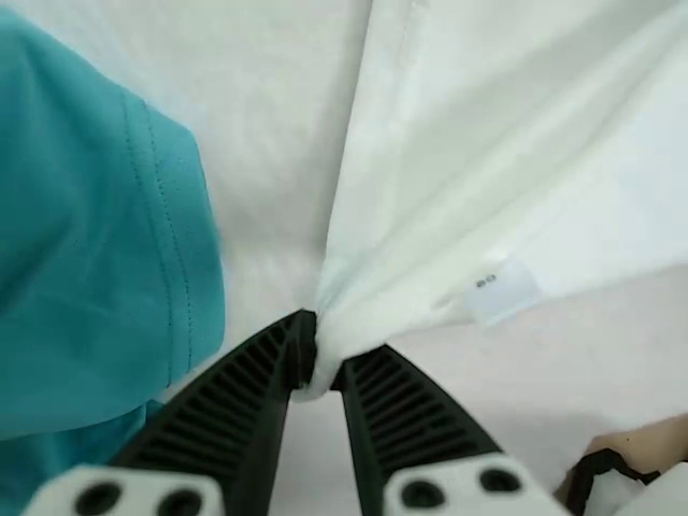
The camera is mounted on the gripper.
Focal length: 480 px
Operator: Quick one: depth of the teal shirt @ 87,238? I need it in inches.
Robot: 7 inches
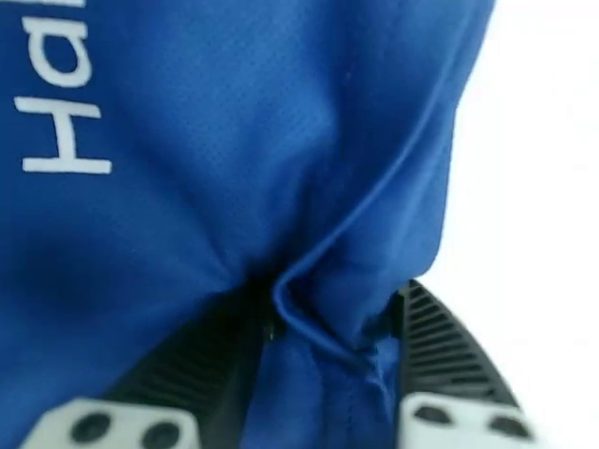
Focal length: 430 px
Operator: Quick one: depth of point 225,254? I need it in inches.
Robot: 5 inches
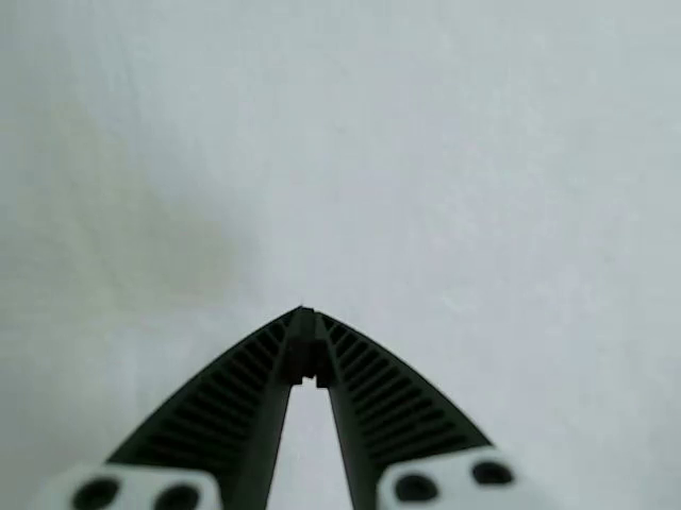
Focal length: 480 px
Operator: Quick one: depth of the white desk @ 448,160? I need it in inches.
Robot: 6 inches
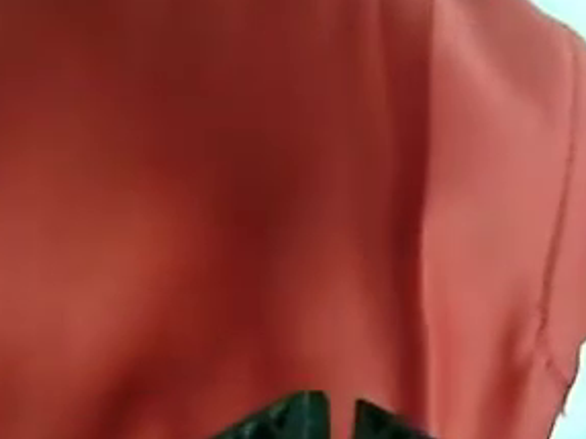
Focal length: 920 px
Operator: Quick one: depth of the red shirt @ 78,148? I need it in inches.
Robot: 7 inches
